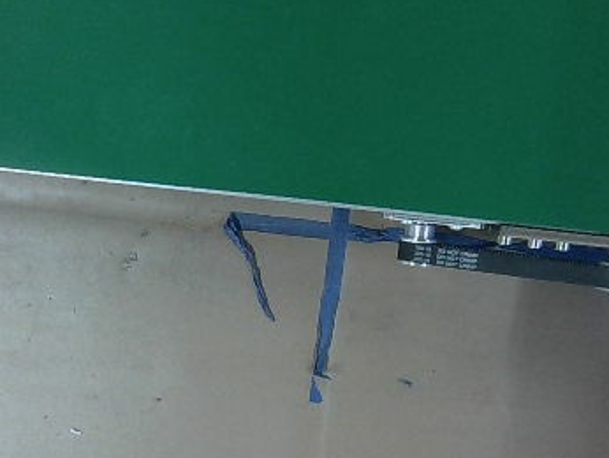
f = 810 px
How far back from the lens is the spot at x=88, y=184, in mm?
466 mm
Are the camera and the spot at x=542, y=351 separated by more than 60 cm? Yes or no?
no
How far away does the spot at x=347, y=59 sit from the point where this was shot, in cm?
39.3 cm
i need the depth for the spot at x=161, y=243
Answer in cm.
46.9 cm
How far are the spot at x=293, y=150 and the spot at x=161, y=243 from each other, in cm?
11.6 cm
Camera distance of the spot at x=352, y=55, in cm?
39.3 cm
